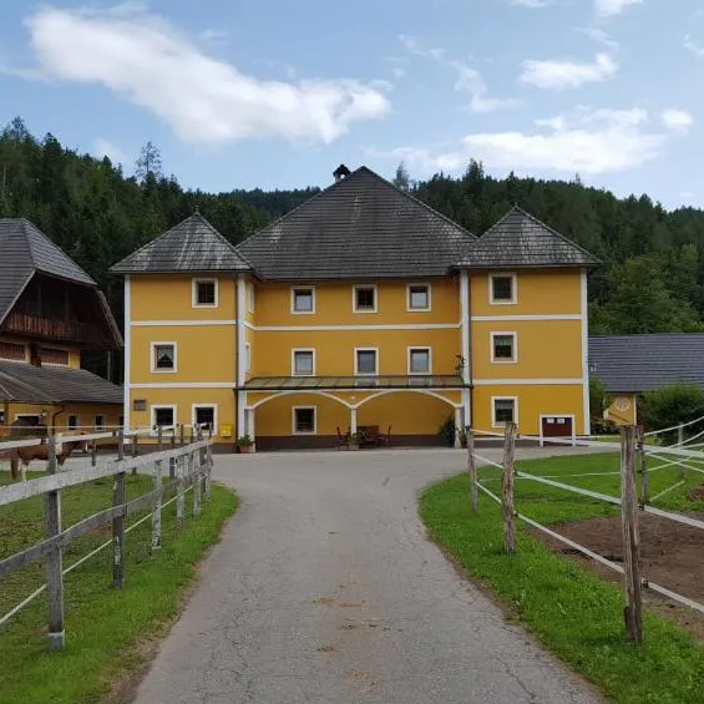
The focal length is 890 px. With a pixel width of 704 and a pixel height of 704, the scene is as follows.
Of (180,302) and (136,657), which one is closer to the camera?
(136,657)

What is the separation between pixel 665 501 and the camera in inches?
606

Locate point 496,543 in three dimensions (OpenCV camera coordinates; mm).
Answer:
(1703, 2260, 10467)

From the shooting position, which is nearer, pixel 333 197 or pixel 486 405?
pixel 486 405

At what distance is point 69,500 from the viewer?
16857 millimetres

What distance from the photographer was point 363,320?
131 feet

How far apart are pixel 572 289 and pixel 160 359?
58.5ft

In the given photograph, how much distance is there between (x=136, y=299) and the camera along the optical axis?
126 ft

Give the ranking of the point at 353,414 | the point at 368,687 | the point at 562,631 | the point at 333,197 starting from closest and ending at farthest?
the point at 368,687 < the point at 562,631 < the point at 353,414 < the point at 333,197

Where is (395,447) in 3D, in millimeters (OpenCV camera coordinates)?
(1852, 4073, 37737)

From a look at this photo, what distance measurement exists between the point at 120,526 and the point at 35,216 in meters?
75.0

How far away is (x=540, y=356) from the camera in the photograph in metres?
37.2

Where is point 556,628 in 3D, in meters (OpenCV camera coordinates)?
(1.51, 2.04, 6.55)

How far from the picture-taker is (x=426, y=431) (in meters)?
38.9

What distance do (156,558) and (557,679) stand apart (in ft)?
18.5

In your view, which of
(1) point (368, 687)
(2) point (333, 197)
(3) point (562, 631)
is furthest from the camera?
(2) point (333, 197)

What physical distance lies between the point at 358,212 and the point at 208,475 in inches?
1119

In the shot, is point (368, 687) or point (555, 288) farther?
point (555, 288)

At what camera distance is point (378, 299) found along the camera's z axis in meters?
40.2

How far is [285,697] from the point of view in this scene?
5.13 metres

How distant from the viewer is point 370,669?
5.68 meters

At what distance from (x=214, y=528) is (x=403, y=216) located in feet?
105

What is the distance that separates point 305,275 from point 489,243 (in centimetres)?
830
